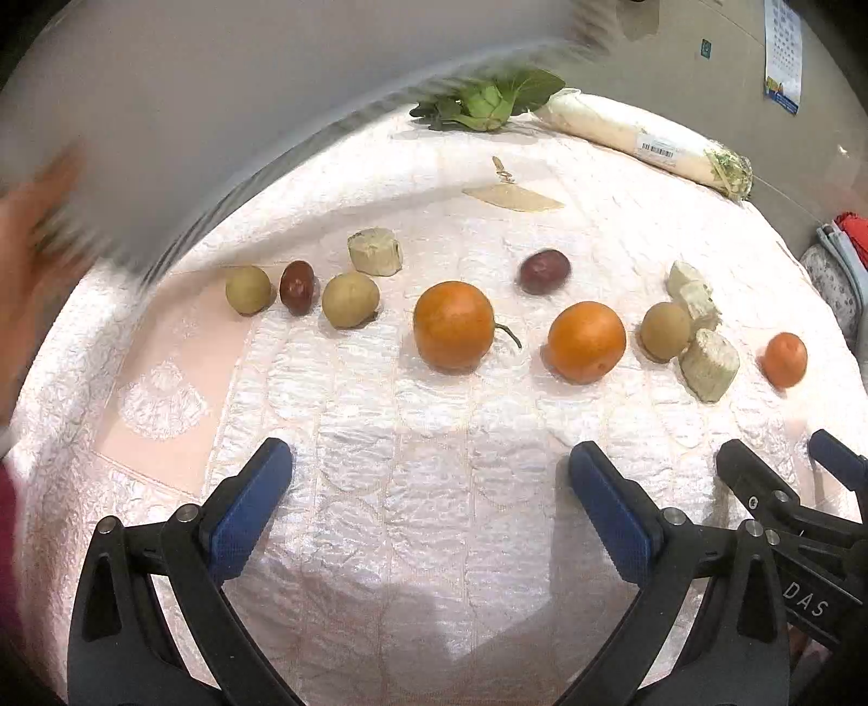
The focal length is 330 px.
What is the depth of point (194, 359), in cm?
13.7
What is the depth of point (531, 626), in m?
0.08
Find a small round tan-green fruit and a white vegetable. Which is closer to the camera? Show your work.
Small round tan-green fruit: pixel (351, 297), depth ≈ 13.4 cm
White vegetable: pixel (634, 131), depth ≈ 27.0 cm
Compare the depths: 13.4 < 27.0
Closer to the camera: small round tan-green fruit
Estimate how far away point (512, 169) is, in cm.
25.2
